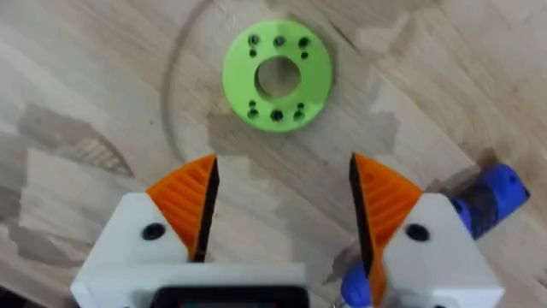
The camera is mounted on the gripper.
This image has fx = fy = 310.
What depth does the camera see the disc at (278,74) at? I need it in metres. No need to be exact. About 0.26 m from the camera.
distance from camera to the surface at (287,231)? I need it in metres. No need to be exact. 0.33 m from the camera.
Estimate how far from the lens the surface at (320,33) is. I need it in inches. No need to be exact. About 10 in.
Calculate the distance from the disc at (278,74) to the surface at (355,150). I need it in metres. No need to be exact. That's roughly 0.10 m.
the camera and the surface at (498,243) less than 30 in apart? yes
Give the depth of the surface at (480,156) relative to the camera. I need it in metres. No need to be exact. That's 0.30 m.
